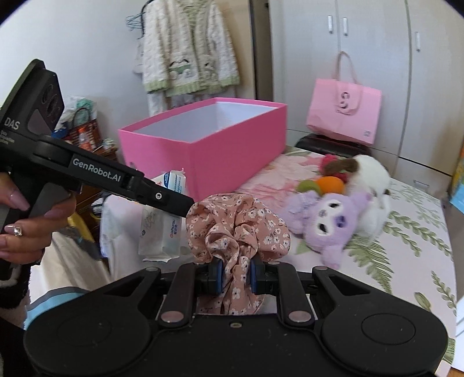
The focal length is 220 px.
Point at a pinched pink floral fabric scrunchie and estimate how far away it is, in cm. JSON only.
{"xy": [228, 227], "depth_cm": 12.9}
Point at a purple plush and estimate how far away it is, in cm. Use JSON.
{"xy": [326, 220], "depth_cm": 22.9}
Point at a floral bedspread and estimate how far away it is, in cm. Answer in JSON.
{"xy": [409, 263], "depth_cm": 20.1}
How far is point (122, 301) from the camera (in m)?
0.059
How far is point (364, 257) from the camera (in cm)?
22.1
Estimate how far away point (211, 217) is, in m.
0.132
